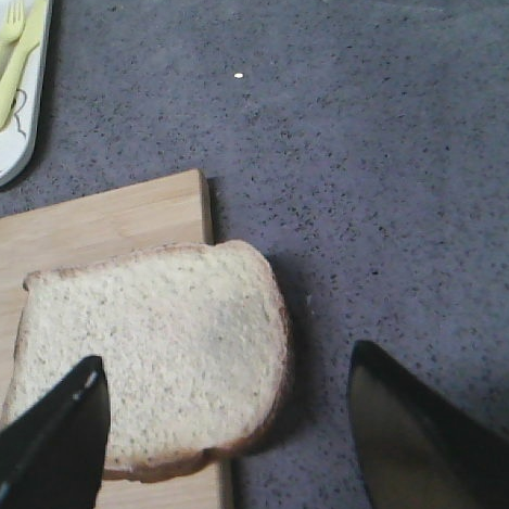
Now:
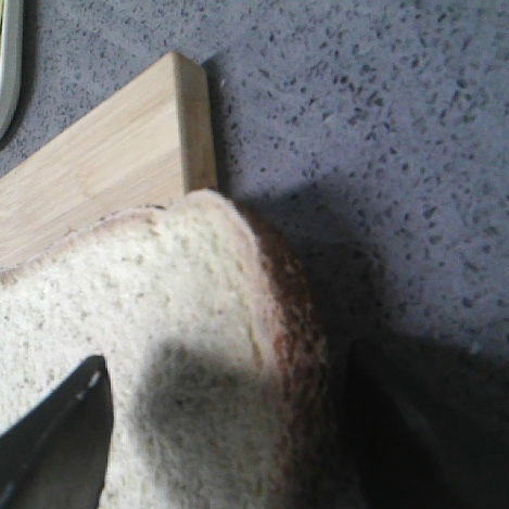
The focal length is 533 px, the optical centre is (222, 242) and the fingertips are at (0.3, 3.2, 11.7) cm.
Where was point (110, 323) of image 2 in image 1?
[168, 301]
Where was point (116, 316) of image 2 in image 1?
[174, 297]
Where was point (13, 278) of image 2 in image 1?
[73, 273]
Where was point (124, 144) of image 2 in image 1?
[156, 211]
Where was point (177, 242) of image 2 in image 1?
[220, 263]
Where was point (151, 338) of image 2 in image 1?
[200, 308]
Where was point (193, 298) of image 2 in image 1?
[230, 290]
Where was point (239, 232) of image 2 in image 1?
[260, 262]
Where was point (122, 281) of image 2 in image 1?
[177, 280]
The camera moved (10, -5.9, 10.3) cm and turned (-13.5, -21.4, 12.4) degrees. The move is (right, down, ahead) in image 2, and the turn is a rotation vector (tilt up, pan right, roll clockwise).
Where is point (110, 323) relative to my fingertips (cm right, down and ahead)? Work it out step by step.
Same point in image 1: (168, 301)
Lens distortion: small
Corrected for the turn = (168, 301) rotated by (13.5, 21.4, -12.4) degrees = (371, 162)
Parallax in x = 371 - 110 = 261 px
Pixels from centre = 371 - 222 = 149 px
Depth = (focal length * move right - pixels from centre * move ahead) / parallax = (533 * 10 - 149 * 10.3) / 261 = (5330 - 1534.7) / 261 = 3795.3 / 261 = 14.5 cm
Right of the camera = (x - centre x) * depth / focal length = (110 - 222) * 14.5 / 533 = -3.0 cm
Down from the camera = (y - centre y) * depth / focal length = (323 - 242) * 14.5 / 533 = 2.2 cm
From the fingertips = (right, down, depth) - fingertips = (-3.0, 2.2, 14.5) - (0.3, 3.2, 11.7) = (-3.3, -1.0, 2.8) cm
Between the fingers? no
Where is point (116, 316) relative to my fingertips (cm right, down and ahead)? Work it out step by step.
Same point in image 1: (174, 297)
Lens distortion: small
Corrected for the turn = (174, 297) rotated by (13.5, 21.4, -12.4) degrees = (376, 157)
Parallax in x = 376 - 116 = 260 px
Pixels from centre = 376 - 222 = 154 px
Depth = (focal length * move right - pixels from centre * move ahead) / parallax = (533 * 10 - 154 * 10.3) / 260 = (5330 - 1586.2) / 260 = 3743.8 / 260 = 14.4 cm
Right of the camera = (x - centre x) * depth / focal length = (116 - 222) * 14.4 / 533 = -2.9 cm
Down from the camera = (y - centre y) * depth / focal length = (316 - 242) * 14.4 / 533 = 2.0 cm
From the fingertips = (right, down, depth) - fingertips = (-2.9, 2.0, 14.4) - (0.3, 3.2, 11.7) = (-3.2, -1.2, 2.7) cm
Between the fingers? no
